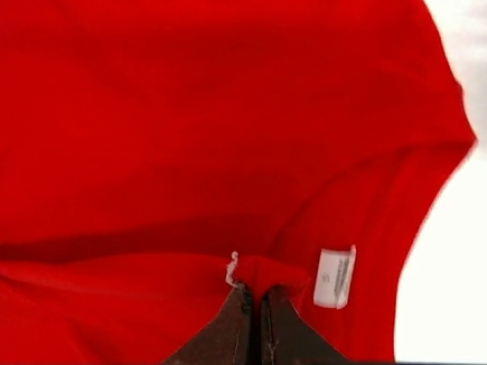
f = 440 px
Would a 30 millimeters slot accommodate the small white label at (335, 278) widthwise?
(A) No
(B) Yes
(B) Yes

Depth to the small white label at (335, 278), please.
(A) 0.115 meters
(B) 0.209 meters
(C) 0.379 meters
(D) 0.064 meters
(B) 0.209 meters

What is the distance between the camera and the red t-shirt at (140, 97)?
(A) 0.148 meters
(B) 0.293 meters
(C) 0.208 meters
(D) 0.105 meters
(C) 0.208 meters

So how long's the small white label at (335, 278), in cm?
2.9 centimeters.

